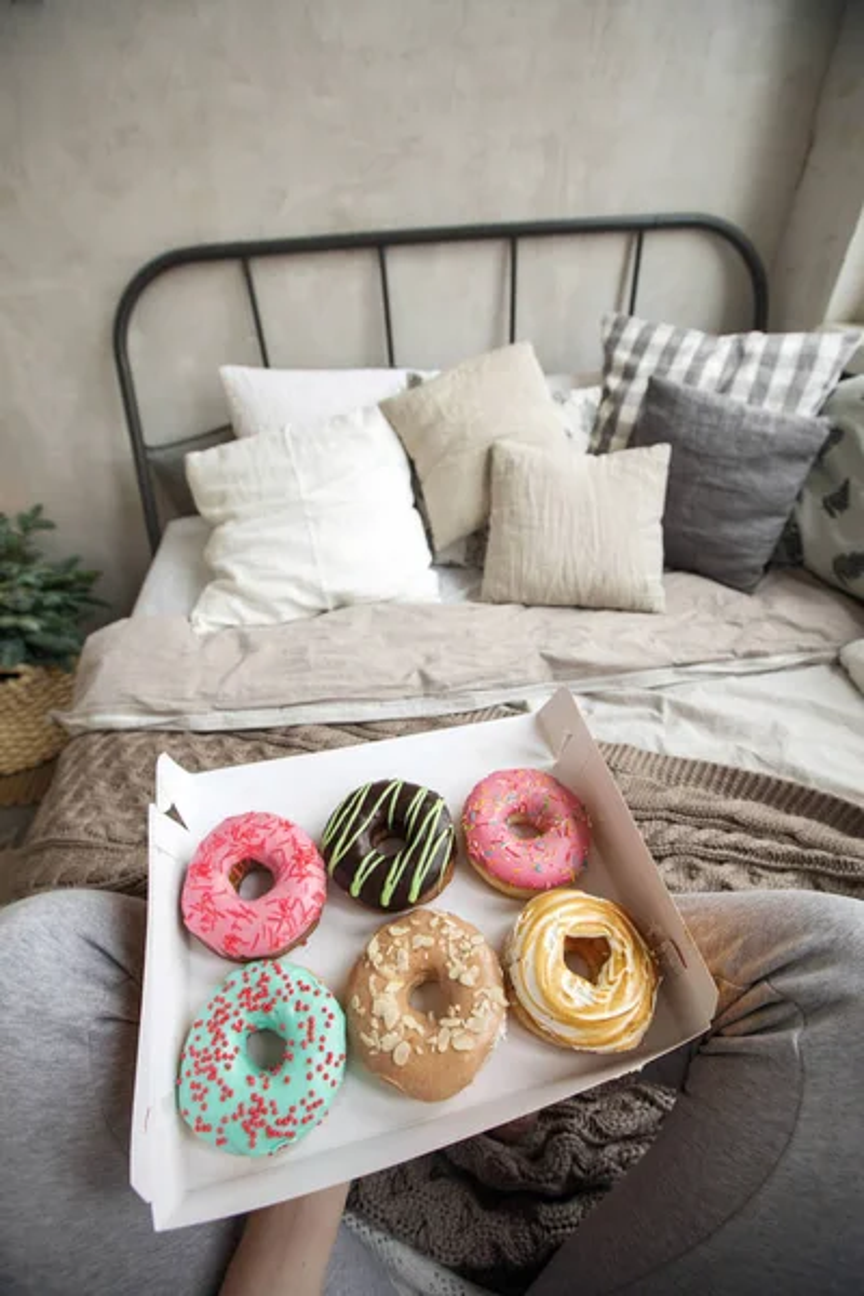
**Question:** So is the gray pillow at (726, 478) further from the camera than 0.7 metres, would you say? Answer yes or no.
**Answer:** Yes

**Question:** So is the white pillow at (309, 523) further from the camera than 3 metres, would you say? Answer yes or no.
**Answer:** No

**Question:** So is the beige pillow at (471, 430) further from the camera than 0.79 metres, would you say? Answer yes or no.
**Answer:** Yes

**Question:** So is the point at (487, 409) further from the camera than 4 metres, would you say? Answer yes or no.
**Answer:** No

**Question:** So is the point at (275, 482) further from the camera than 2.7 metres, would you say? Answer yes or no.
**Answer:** No

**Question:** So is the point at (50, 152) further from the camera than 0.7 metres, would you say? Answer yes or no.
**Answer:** Yes

